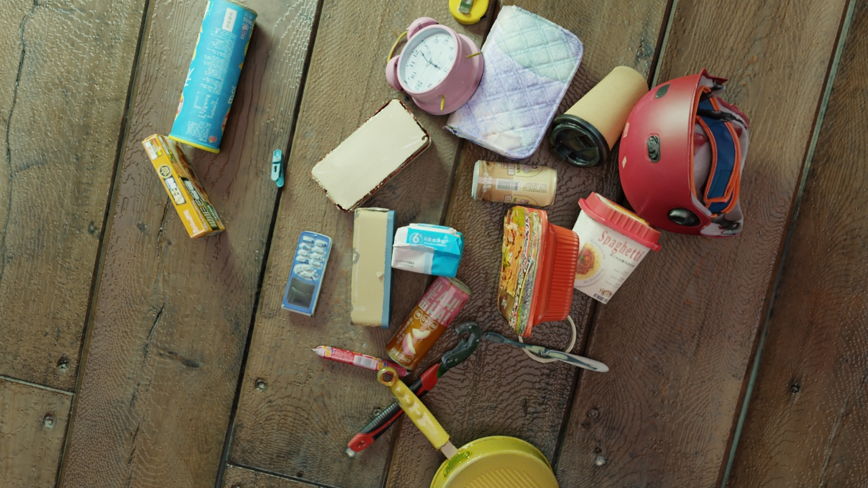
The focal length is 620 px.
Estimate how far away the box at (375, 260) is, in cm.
89.7
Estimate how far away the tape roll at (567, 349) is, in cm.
93.2
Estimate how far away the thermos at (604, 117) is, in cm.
86.8
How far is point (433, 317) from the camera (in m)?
0.885
